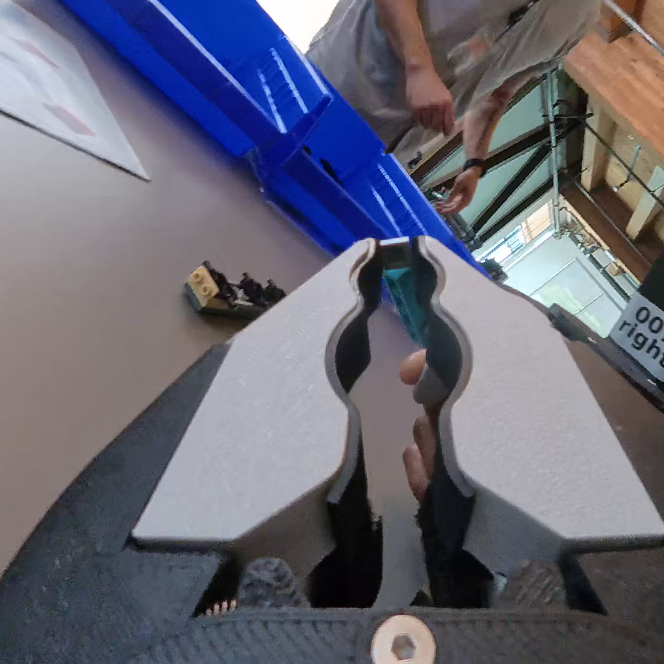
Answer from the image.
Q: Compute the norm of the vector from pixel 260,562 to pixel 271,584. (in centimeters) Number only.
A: 0.3
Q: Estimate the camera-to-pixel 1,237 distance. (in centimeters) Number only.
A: 19.1
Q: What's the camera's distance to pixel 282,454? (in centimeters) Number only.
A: 7.8
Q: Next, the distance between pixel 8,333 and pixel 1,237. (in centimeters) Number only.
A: 4.3
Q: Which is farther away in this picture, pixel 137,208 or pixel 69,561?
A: pixel 137,208
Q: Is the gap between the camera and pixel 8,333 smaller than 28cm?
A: yes
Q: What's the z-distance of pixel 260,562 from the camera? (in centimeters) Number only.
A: 6.5
